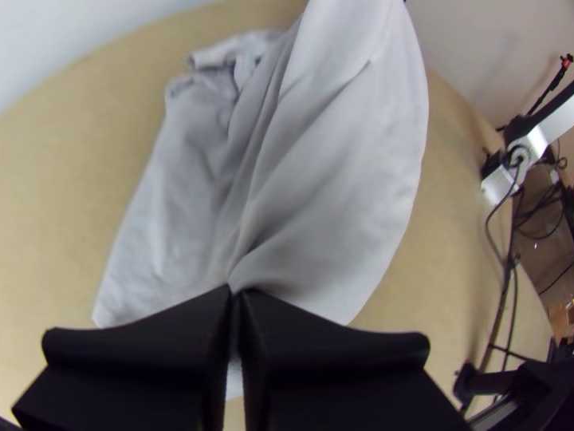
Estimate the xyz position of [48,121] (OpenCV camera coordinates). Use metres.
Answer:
(-0.310, -0.131, 0.248)

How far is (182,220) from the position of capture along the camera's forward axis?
0.772ft

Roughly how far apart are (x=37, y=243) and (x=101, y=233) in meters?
0.08

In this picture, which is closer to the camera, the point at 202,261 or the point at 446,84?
the point at 202,261

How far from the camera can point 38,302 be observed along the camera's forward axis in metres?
0.17

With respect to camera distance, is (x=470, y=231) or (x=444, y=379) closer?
(x=444, y=379)

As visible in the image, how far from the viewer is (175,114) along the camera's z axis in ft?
0.91

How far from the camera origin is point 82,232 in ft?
0.69

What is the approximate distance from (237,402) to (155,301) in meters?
0.11

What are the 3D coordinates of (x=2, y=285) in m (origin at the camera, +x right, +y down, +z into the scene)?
(-0.280, 0.073, 0.157)

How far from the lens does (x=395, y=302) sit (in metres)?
0.27

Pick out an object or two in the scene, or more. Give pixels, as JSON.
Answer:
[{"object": "t-shirt", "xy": [317, 183]}]

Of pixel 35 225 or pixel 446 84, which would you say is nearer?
pixel 35 225

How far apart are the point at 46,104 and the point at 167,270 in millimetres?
322

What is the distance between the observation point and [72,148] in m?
0.24

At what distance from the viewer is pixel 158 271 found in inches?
8.36

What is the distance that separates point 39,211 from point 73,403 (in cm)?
29.0

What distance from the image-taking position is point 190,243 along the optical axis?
0.23 m
